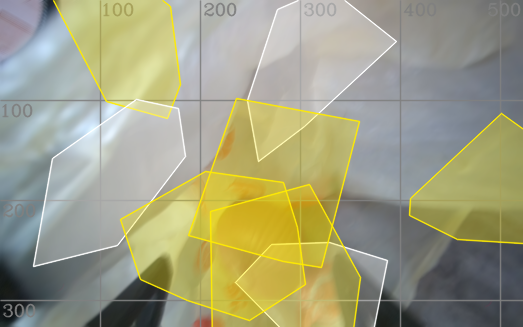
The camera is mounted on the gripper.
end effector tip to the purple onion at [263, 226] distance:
3.0 centimeters
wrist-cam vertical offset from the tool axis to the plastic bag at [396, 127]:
6.3 centimeters up
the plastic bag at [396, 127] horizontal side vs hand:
right
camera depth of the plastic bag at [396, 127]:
8.3 centimeters
